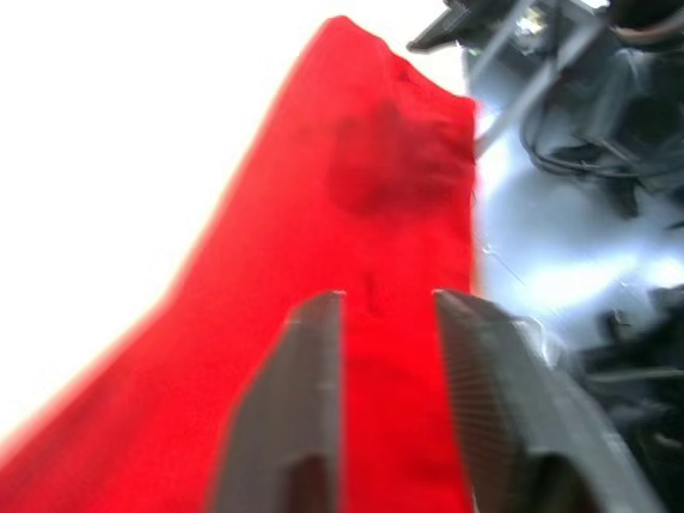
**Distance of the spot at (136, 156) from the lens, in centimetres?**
22.6 centimetres.

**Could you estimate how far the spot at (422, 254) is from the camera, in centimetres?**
25.4 centimetres.

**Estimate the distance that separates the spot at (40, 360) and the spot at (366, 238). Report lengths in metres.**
0.154 metres.

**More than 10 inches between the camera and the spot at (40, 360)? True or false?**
False.

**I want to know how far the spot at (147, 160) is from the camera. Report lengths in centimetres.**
22.6 centimetres.

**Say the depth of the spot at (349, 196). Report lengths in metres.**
0.261 metres.

